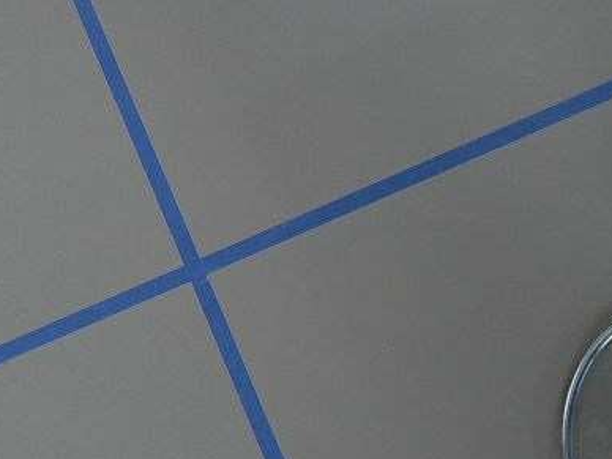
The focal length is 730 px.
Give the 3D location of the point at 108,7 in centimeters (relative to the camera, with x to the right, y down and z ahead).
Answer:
(-12.1, -13.7, 43.7)

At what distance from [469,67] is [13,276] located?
0.30 metres

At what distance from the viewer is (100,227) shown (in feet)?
1.40

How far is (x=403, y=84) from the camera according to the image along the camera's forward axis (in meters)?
0.44

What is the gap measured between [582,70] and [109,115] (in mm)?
281

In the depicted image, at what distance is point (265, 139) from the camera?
434 mm

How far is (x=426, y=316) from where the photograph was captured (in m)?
0.43

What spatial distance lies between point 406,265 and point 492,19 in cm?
15.6

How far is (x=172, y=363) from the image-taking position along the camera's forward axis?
0.42 metres

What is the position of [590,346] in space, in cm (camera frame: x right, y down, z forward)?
(15.6, 6.4, 42.5)

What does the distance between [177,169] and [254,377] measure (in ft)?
0.43

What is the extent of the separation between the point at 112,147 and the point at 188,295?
100 mm

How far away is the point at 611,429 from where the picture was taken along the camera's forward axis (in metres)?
0.43

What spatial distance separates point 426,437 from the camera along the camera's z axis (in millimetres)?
423

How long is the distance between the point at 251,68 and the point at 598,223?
0.720 ft

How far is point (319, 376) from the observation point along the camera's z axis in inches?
16.68

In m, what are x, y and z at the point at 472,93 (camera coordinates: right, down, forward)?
(0.097, -0.080, 0.441)

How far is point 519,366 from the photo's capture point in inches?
16.87
